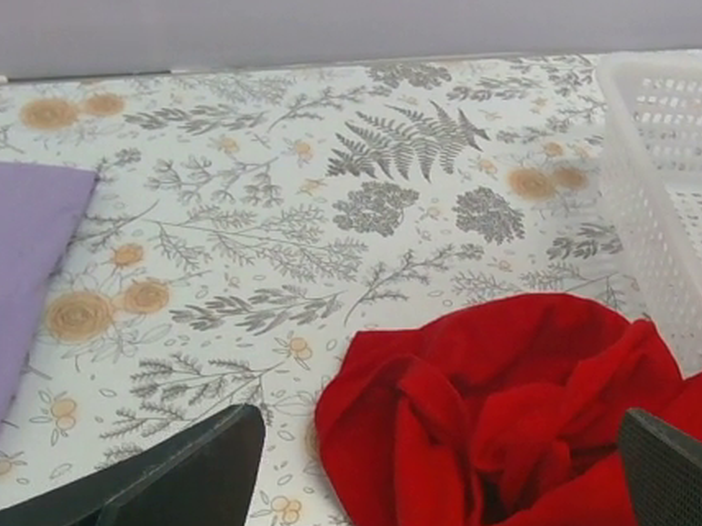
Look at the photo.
Relative to the red cloth at [466, 428], is steering to the left a move away from or toward it? -> Away from.
If an object sitting exactly at the photo's centre swapped places with the lilac cloth at [4, 218], which way would the lilac cloth at [4, 218] move, left or right? -> Right.
